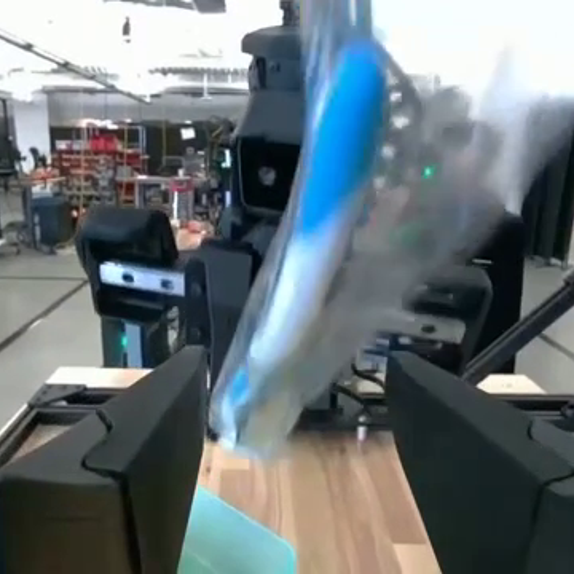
Prompt: Determine the axial distance between the fingertips and the blue bin located at (233, 547). Answer in cm. Just the number.
Response: 21.9

Prompt: L/R offset to the blue bin located at (233, 547) from the tips? Answer in cm. Just the number. Count right as positive.
Response: -2.5

